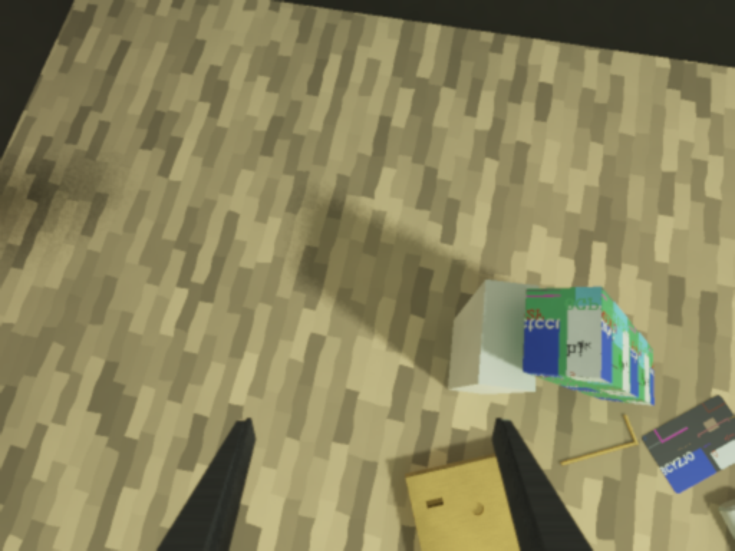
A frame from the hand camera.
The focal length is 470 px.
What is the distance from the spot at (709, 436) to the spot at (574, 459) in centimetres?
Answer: 12.4 cm
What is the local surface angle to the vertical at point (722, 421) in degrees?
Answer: 90 degrees
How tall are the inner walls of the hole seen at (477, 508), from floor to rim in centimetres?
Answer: 0.5 cm
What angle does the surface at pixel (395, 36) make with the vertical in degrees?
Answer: 90 degrees
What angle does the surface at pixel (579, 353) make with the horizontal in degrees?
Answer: 34 degrees
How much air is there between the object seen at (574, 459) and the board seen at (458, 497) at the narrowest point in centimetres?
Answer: 3.6 cm
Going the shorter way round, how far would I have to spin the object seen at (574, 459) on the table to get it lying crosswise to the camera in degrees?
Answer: 15 degrees
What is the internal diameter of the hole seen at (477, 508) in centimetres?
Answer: 1.1 cm
